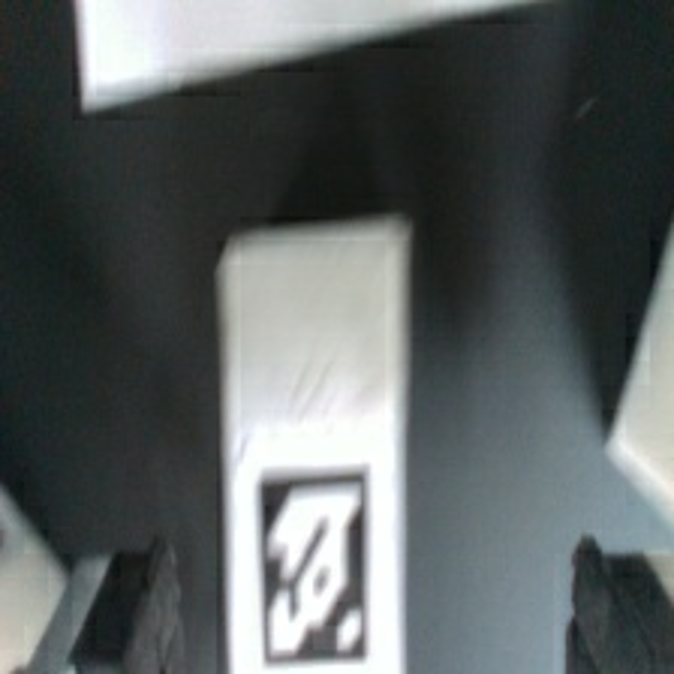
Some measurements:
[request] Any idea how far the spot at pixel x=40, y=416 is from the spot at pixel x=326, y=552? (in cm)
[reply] ~7.8 centimetres
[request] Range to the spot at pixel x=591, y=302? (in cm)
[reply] ~10.7 centimetres
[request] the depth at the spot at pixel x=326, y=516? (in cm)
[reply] ~8.4 centimetres
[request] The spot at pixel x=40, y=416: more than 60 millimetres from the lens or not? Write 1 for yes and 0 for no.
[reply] 1
